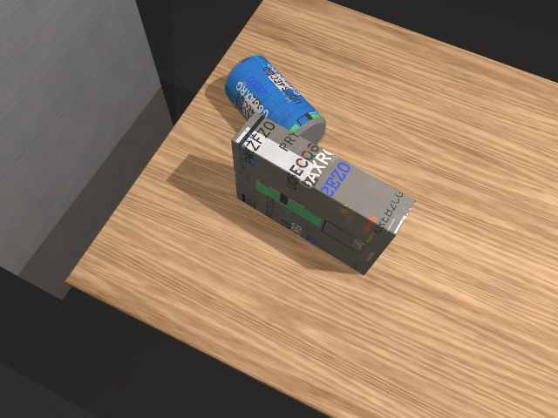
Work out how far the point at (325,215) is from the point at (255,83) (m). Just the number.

0.19

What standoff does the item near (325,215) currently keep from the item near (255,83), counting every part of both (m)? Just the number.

0.02

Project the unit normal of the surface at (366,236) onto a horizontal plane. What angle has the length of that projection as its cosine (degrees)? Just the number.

0

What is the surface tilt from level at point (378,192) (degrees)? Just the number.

0

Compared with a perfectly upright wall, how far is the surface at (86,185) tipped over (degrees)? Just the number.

0

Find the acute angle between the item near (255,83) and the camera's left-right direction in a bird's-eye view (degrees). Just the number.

52

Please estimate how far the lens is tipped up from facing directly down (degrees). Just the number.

25

